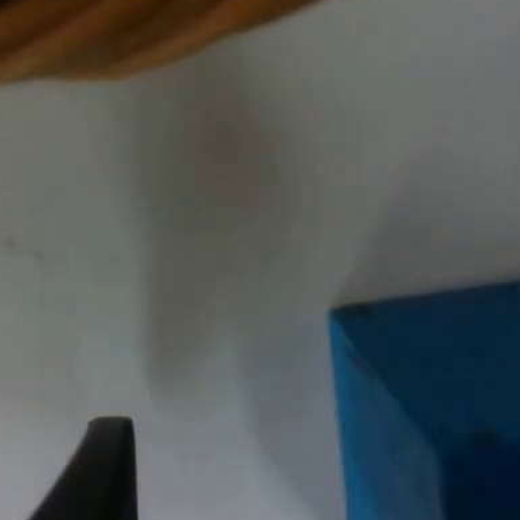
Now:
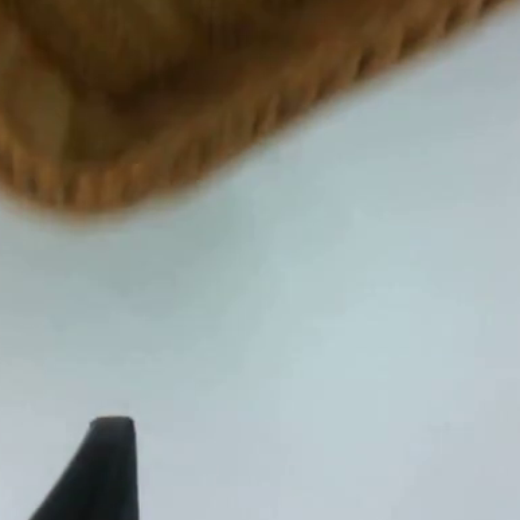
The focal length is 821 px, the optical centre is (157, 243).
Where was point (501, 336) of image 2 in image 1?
out of view
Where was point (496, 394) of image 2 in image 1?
out of view
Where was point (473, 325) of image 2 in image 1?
out of view
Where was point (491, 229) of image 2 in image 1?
out of view
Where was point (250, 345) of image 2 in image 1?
[201, 402]
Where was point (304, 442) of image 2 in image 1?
out of view
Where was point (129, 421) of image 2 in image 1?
on the gripper
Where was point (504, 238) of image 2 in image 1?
out of view
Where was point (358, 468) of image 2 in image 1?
out of view
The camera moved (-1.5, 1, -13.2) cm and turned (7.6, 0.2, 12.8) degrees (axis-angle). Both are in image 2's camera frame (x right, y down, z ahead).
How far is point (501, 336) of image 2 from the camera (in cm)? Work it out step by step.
In image 1: out of view, so can't triangulate
Depth by eye ≈ 27.9 cm
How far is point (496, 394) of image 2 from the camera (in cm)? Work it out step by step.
In image 1: out of view, so can't triangulate
Depth by eye ≈ 28.0 cm
